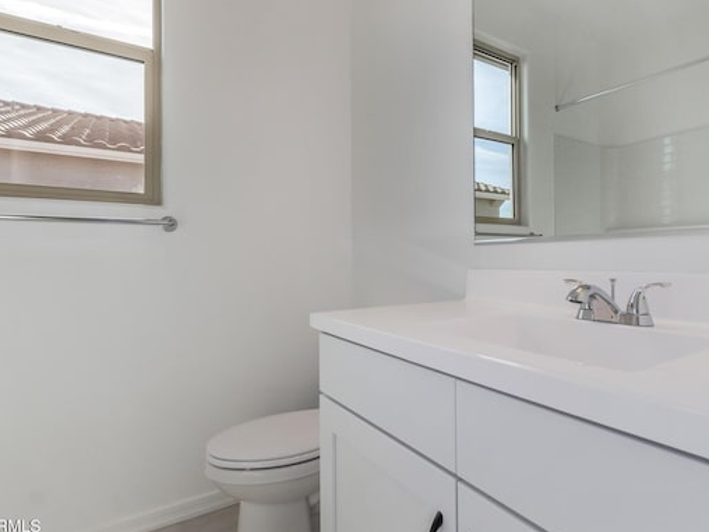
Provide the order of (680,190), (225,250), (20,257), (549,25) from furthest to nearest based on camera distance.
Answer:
(225,250) → (20,257) → (549,25) → (680,190)

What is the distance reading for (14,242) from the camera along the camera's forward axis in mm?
1381

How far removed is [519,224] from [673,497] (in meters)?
0.87

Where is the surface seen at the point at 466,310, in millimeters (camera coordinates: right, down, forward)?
(295, 116, 1053)

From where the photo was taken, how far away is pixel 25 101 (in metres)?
1.43

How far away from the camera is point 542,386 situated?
18.2 inches

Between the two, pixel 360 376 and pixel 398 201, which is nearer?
pixel 360 376

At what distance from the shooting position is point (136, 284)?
1.54m

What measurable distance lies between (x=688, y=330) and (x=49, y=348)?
5.76 feet

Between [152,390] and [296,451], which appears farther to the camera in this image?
[152,390]

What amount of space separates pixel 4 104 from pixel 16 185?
26 cm

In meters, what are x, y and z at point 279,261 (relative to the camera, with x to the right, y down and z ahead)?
(-0.31, -0.02, 1.80)

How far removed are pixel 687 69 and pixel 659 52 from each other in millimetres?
79

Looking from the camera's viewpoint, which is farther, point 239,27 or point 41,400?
point 239,27

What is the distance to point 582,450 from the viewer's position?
429mm

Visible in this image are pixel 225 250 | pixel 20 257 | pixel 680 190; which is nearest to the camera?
pixel 680 190

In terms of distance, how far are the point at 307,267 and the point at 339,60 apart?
0.99 metres

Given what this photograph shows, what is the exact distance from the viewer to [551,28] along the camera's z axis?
3.44ft

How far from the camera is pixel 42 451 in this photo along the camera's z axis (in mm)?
1425

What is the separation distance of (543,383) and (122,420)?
60.4 inches

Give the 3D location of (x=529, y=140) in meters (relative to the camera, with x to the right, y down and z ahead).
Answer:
(0.50, -0.36, 1.12)

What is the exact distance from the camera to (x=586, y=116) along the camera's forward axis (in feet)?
3.20

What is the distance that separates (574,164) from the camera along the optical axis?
1.01 metres
